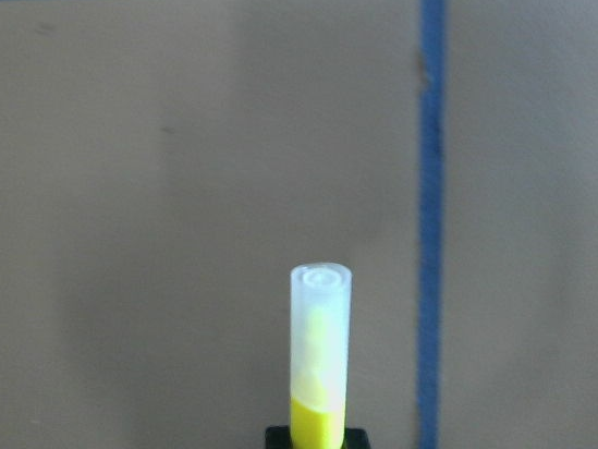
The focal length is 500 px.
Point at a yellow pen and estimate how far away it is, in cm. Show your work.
Pixel: (319, 334)
Endpoints: (291, 355), (347, 356)
Size in the image = √((347 - 291)² + (356 - 355)²) = 56 px
Physical size ≈ 1.5 cm
Depth = focal length × physical size / size in the image = 500 × 1.5 / 56 = 13.4 cm
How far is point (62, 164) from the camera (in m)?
0.221
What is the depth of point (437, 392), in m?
0.222
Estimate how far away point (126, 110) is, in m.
0.215
